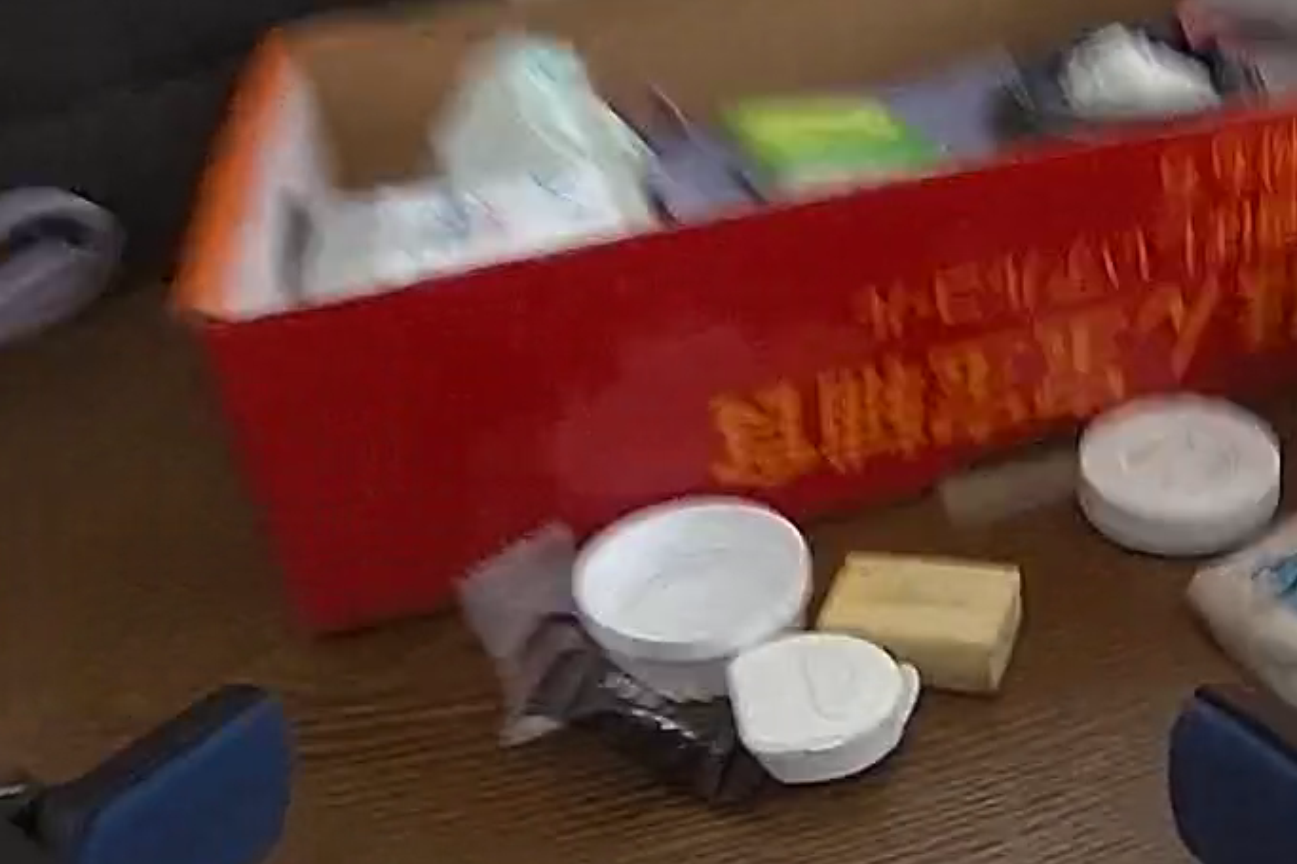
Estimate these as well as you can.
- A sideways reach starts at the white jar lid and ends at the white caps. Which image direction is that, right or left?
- Left.
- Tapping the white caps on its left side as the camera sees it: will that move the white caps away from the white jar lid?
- No.
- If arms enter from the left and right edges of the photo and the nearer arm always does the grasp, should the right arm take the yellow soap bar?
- Yes.
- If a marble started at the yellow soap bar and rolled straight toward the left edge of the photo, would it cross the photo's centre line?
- Yes.
